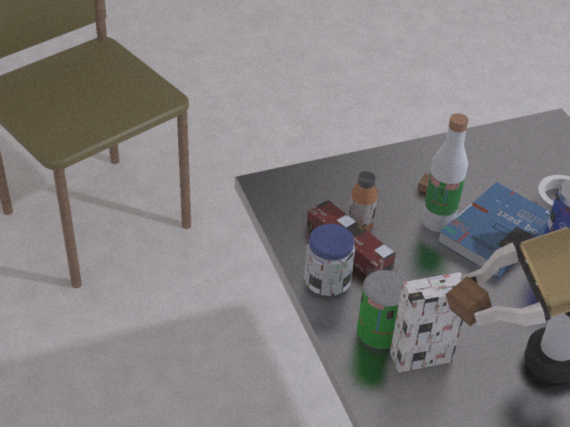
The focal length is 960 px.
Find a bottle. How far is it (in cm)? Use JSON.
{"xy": [446, 177], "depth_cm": 162.3}
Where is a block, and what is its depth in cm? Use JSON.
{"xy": [468, 300], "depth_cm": 110.7}
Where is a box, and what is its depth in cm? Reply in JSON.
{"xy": [425, 324], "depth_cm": 140.9}
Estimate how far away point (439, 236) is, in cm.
170.2
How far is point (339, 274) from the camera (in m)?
1.55
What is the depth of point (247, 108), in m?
3.30
